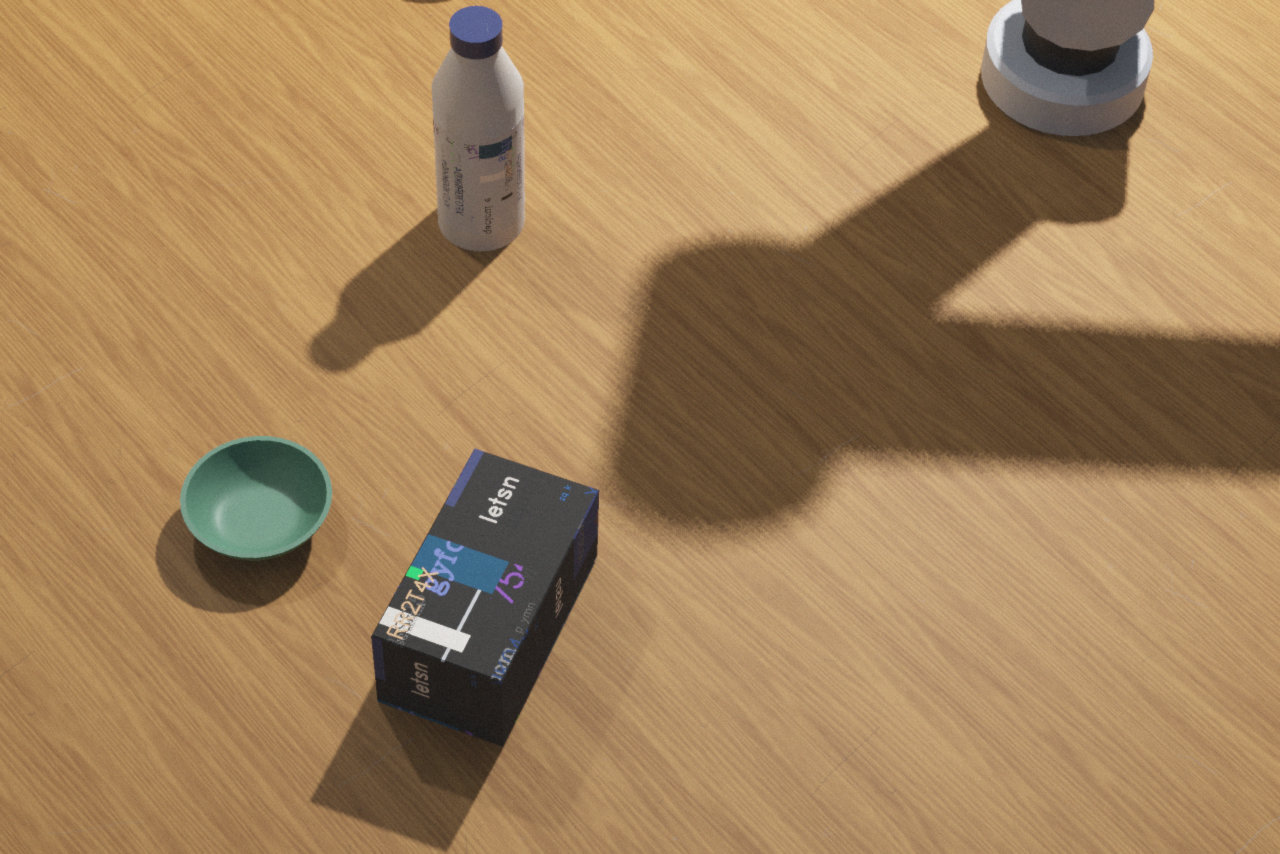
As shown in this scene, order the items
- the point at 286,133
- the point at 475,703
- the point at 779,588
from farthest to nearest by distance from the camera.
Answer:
the point at 286,133 > the point at 779,588 > the point at 475,703

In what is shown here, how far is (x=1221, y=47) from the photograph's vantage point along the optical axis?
5.499 feet

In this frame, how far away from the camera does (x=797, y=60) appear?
65.23 inches

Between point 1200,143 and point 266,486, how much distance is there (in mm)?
633

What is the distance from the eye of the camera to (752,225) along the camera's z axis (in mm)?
1567

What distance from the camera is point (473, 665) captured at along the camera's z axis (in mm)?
1291

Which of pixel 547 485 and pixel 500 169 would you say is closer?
pixel 547 485

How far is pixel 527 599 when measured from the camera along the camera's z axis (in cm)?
131.6

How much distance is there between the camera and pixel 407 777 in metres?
1.324

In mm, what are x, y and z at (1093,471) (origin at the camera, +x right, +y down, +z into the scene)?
(259, 25, 1459)

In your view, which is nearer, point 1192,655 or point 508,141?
point 1192,655

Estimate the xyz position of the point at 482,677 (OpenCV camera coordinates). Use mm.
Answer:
(-79, 126, 1289)

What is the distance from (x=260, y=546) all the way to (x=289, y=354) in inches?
5.51

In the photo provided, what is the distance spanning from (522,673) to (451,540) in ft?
0.260

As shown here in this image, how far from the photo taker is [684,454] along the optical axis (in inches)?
57.39

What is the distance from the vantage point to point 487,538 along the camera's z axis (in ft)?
4.393

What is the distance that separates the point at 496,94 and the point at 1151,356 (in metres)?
0.416
